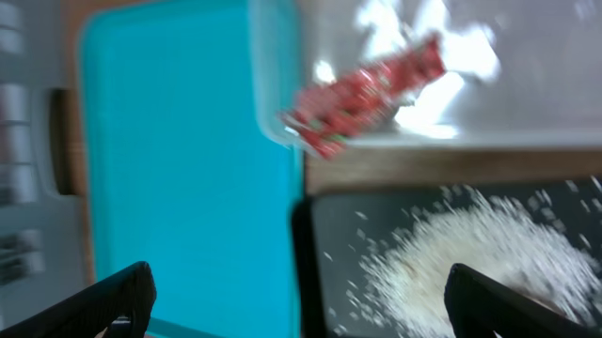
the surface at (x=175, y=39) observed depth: 0.354 m.
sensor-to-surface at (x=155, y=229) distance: 0.396 m.
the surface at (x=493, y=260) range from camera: 0.258 m.
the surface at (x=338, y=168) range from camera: 0.303 m.
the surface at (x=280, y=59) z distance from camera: 0.307 m.
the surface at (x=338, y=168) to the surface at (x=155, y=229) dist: 0.257 m.
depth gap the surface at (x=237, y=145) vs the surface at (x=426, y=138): 0.069 m.
